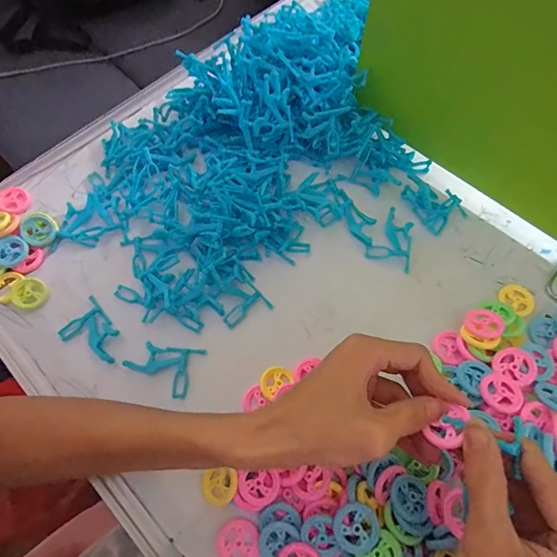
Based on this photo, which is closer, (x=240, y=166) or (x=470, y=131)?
(x=240, y=166)

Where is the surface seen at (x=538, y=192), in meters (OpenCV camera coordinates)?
(0.303, -0.100, 0.458)

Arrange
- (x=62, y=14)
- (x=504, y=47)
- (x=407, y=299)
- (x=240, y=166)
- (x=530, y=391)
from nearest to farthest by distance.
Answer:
(x=530, y=391), (x=407, y=299), (x=240, y=166), (x=504, y=47), (x=62, y=14)

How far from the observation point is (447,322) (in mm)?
340

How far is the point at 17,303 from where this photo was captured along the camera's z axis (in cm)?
35.5

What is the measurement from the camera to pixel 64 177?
417 millimetres

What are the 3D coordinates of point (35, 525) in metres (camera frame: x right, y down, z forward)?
(-0.384, 0.391, 0.622)

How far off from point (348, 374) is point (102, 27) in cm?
95.2

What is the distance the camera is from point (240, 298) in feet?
1.172

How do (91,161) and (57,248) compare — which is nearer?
(57,248)

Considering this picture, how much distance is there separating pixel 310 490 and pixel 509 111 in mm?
451

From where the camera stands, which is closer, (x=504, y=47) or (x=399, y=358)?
(x=399, y=358)

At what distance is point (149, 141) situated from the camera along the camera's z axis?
408 mm

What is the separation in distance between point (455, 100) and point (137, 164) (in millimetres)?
361

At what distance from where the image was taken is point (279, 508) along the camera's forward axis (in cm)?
28.0

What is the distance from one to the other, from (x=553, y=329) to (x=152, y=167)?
1.313 ft

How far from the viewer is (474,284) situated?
35.7cm

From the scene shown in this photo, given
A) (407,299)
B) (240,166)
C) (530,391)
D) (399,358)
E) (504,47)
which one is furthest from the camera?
(504,47)

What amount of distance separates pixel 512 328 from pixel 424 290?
7.5 cm

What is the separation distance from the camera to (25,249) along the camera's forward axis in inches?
14.55

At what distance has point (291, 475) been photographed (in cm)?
28.2

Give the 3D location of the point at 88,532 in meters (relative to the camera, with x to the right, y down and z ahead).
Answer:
(-0.246, 0.328, 0.509)

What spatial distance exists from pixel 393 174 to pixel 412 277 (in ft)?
0.365
